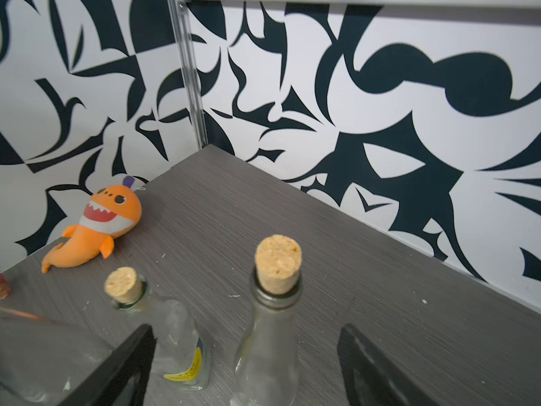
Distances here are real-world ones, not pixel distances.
Operator: So how far is the point at (163, 42) from the point at (476, 233)? Roughly is fine.
Robot: Approx. 831 millimeters.
Operator: So how far is the point at (394, 32) from the point at (422, 359)? Roughly is fine.
Robot: Approx. 486 millimeters.
Operator: So how far is the point at (239, 99) from the point at (110, 232)? Roughly is fine.
Robot: Approx. 454 millimeters.
Operator: The point at (291, 189) vs the point at (394, 32): is the first one farther from the camera?
Robot: Yep.
Operator: What's the camera's distance to the point at (163, 42)? Roughly is fine.
Robot: Approx. 596 millimeters.
Operator: Please compare the point at (239, 99) and the point at (422, 359) and say which is nearer to the camera.
Robot: The point at (422, 359).
Operator: If I'm looking through this camera, how far away is the point at (110, 232)? Roughly is fine.
Robot: Approx. 458 millimeters.
